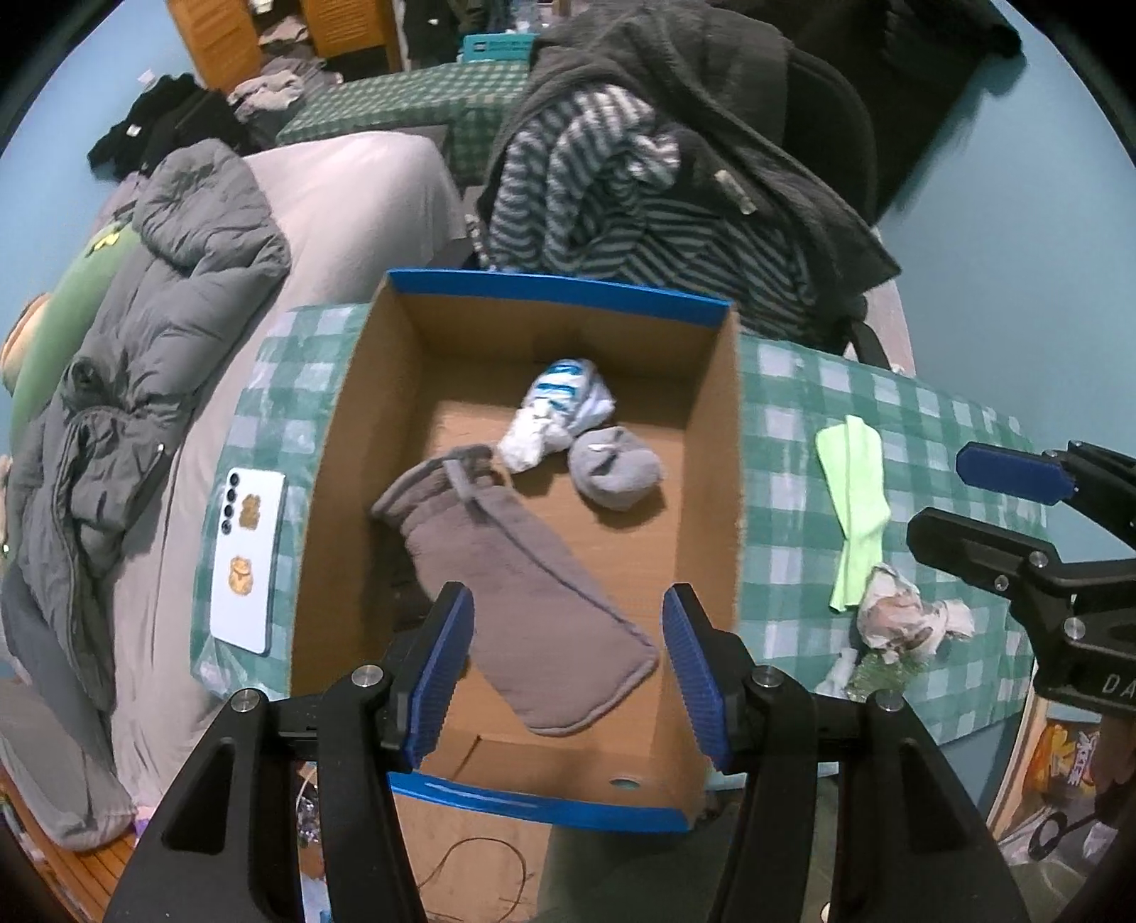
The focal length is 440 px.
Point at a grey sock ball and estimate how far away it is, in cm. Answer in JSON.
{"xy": [613, 466], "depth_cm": 28.8}
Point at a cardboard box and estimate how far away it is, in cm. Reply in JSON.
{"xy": [451, 351], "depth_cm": 33.5}
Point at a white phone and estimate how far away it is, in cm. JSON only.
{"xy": [242, 556], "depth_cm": 30.0}
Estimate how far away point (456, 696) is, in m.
0.284
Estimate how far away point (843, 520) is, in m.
0.319
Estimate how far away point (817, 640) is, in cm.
29.5
